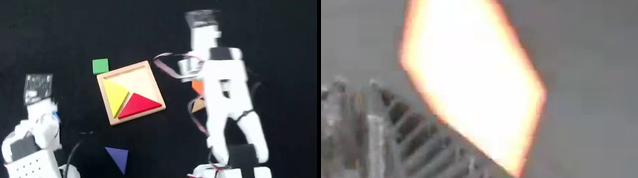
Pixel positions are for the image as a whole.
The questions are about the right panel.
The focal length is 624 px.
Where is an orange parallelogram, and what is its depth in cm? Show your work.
Pixel: (472, 57)
Opposite edges: (419, 91), (516, 34)
Size in pixels = √((516 - 419)² + (91 - 34)²) = 113 px
Physical size ≈ 3.4 cm
Distance from the camera = focal length · physical size / size in pixels = 624 · 3.4 / 113 = 18.8 cm
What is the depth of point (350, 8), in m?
0.19
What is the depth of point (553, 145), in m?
0.20
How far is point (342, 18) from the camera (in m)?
0.19
